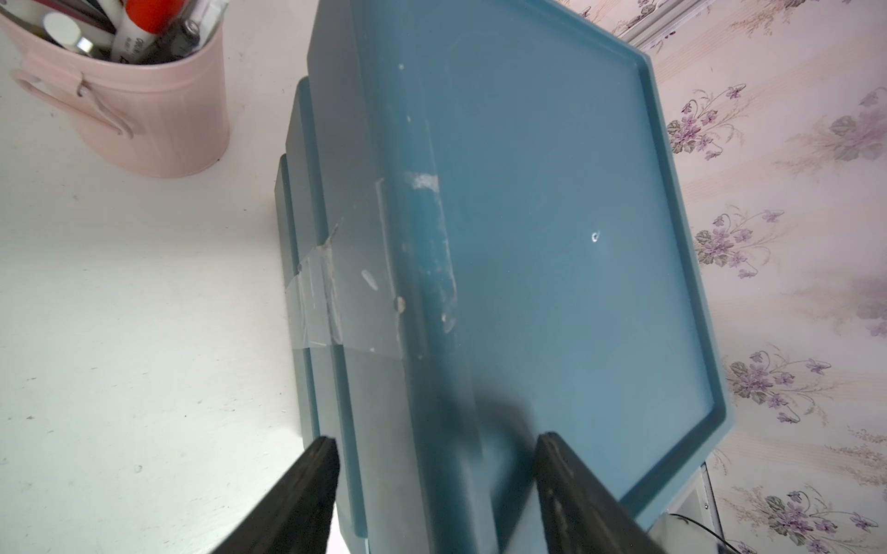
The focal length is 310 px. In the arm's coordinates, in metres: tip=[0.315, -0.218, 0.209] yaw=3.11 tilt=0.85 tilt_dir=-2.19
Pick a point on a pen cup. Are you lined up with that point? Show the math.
Pen cup: at (149, 114)
Where the gripper would land if lowered straight down: (438, 448)
Gap right in the picture ≈ -0.109 m
Gap up in the picture ≈ 0.148 m
Picture right, in the arm's axes = (cos(yaw), sin(yaw)) = (cos(3.11), sin(3.11)) = (-1.000, 0.032)
Picture up, in the arm's axes = (-sin(yaw), cos(yaw)) = (-0.032, -1.000)
Move = gap right × picture right + gap up × picture up = -0.109 × (-1.000, 0.032) + 0.148 × (-0.032, -1.000) = (0.104, -0.151) m
Target = tip + move = (0.315, -0.218) + (0.104, -0.151) = (0.419, -0.369) m
Distance to move = √(0.104² + (-0.151)²) = 0.183 m
Lined up (within 0.02 m)? 0.183 ≥ 0.02, so no
